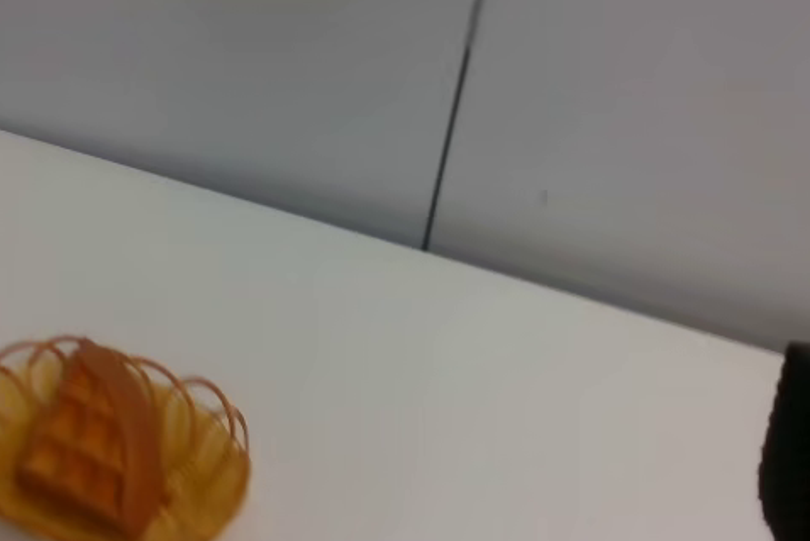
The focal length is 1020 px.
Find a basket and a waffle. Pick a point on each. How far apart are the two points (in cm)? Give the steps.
Basket: at (207, 470), depth ≈ 58.4 cm
Waffle: at (90, 440), depth ≈ 55.1 cm
Gap across the image ≈ 6.4 cm
Depth gap = 58.4 - 55.1 = 3.3 cm
Distance = √(gap across the image² + depth gap²) = √(6.4² + 3.3²) = 7.2 cm
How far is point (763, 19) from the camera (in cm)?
55.5
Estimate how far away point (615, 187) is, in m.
0.676
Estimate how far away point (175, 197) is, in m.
0.764
